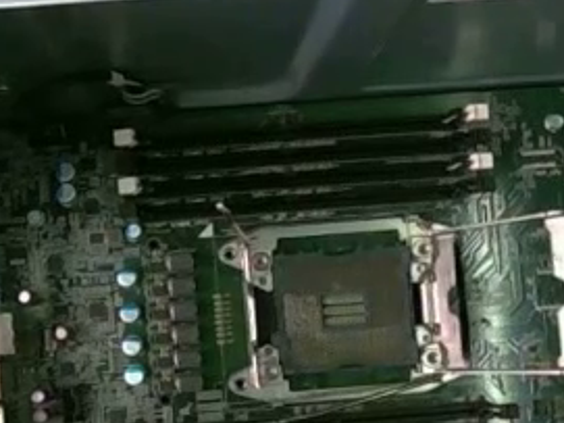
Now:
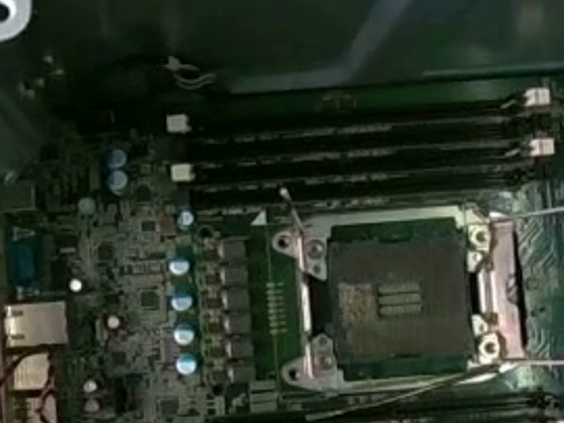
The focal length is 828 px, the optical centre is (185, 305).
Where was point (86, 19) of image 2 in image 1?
[19, 38]
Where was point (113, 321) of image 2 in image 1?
[61, 332]
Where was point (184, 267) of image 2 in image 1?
[131, 279]
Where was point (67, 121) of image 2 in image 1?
[17, 135]
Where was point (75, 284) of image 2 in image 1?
[24, 295]
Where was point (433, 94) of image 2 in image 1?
[378, 109]
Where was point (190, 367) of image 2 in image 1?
[138, 378]
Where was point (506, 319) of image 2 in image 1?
[448, 330]
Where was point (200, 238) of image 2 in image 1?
[149, 250]
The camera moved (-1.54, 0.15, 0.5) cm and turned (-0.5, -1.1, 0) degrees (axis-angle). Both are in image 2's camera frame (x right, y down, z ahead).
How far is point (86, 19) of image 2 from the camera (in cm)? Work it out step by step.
Same point in image 1: (19, 38)
Lens distortion: small
Without the rotation = (19, 38) rotated by (0.5, 1.1, 0) degrees = (35, 31)
Disparity in x = 35 - 86 = -51 px
Pixels from centre = 35 - 185 = -150 px
Depth = (focal length * move right - pixels from centre * move ahead) / disparity = (828 * (-1.54) - (-150) * 0.5) / (-51) = (-1275.12 - (-75)) / (-51) = -1200.12 / (-51) = 23.5 cm
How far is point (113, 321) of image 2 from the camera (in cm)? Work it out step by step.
Same point in image 1: (61, 332)
Lens distortion: small
Without the rotation = (61, 332) rotated by (0.5, 1.1, 0) degrees = (77, 325)
Disparity in x = 77 - 113 = -36 px
Pixels from centre = 77 - 185 = -108 px
Depth = (focal length * move right - pixels from centre * move ahead) / disparity = (828 * (-1.54) - (-108) * 0.5) / (-36) = (-1275.12 - (-54)) / (-36) = -1221.12 / (-36) = 33.9 cm
